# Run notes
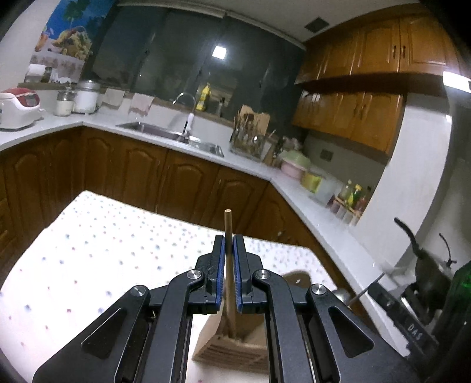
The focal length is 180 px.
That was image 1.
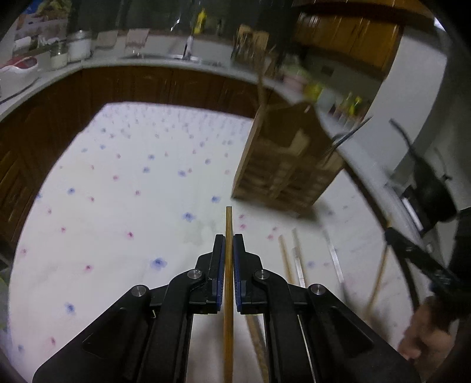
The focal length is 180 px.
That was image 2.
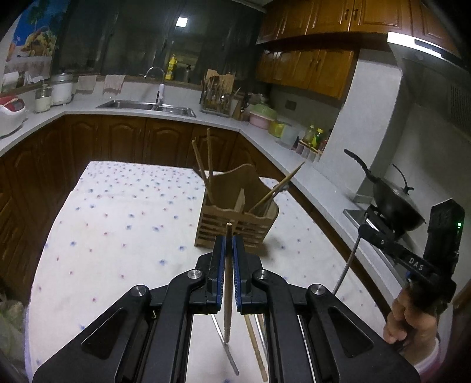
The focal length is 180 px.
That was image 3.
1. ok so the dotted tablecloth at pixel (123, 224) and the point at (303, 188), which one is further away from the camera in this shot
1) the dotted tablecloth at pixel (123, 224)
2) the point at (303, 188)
2
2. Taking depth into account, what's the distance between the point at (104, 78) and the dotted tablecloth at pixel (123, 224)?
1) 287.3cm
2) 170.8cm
2
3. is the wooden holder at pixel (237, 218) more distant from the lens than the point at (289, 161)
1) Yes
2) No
2
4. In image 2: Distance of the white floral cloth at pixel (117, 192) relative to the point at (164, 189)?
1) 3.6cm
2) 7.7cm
2
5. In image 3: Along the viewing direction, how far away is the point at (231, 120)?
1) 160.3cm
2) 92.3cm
1
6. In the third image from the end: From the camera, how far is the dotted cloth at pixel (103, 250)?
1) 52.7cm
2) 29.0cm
2
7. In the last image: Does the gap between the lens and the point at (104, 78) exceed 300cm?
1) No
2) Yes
1
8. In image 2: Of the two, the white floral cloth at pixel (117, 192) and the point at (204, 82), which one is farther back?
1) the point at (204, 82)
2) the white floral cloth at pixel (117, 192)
1
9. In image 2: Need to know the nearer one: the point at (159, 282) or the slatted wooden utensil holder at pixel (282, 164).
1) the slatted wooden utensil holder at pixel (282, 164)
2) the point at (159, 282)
2
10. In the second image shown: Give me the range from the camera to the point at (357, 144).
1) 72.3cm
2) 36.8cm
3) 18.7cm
1
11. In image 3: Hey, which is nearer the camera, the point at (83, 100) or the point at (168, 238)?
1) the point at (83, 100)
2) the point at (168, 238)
2
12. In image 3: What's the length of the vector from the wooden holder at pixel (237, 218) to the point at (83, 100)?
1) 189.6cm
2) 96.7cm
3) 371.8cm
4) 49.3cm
1
